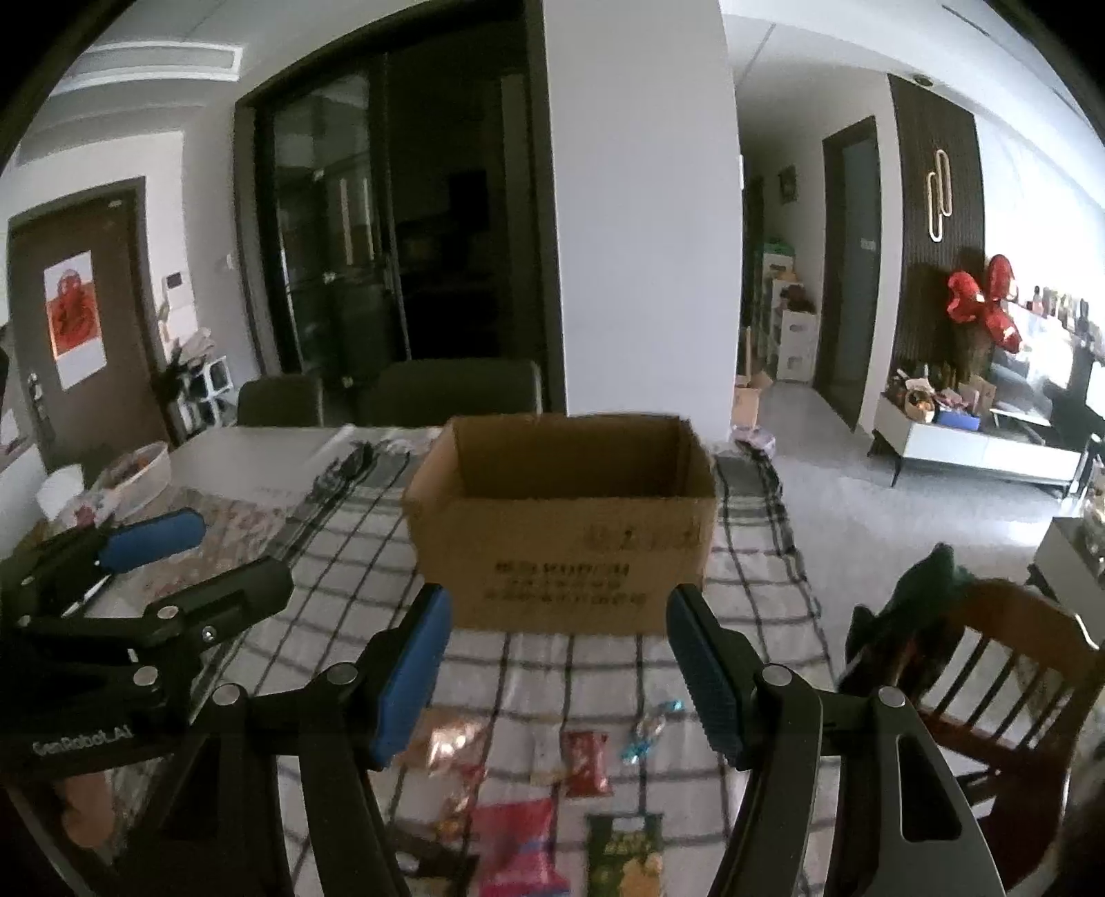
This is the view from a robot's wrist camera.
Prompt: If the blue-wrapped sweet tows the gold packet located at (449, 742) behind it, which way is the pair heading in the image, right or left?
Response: Right.

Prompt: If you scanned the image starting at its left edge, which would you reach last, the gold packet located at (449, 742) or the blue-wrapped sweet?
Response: The blue-wrapped sweet.

